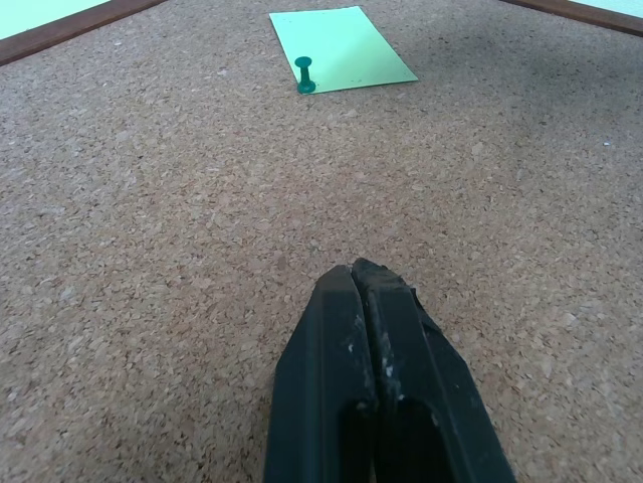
Q1. Distance of the green pushpin at (303, 75) from the lens?
[1] 16 cm
[2] 26 cm
A1. [1] 16 cm

Q2. Let me know the depth of pixel (597, 153).
[1] 24 cm
[2] 14 cm
A2. [2] 14 cm

Q3. How far does pixel (493, 99) lie from the point of view of this shot?
[1] 75 cm
[2] 16 cm
[3] 35 cm
[4] 161 cm
A3. [2] 16 cm

Q4. Is pixel (142, 359) more than 20 cm from where the picture was taken?
[1] No
[2] Yes
A4. [1] No

Q5. Please report the distance between the lens and pixel (161, 448).
[1] 8 cm
[2] 14 cm
A5. [1] 8 cm

Q6. Camera-wise, pixel (552, 62) or pixel (294, 156), which is closer?
[1] pixel (294, 156)
[2] pixel (552, 62)
A6. [1] pixel (294, 156)

